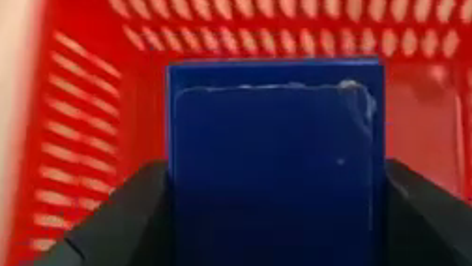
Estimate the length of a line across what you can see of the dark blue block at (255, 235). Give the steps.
Physical size: about 3.0 cm
Edges: (177, 235), (379, 235)
Apparent size = 379 - 177 = 202 px
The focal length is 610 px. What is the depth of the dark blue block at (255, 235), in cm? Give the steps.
Depth = focal length * physical size / apparent size = 610 * 3.0 / 202 = 9.1 cm
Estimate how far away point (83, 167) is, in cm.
20.1
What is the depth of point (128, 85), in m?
0.227
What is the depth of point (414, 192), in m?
0.089
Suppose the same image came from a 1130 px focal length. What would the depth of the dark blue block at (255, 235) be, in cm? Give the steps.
Depth = focal length * physical size / apparent size = 1130 * 3.0 / 202 = 16.8 cm
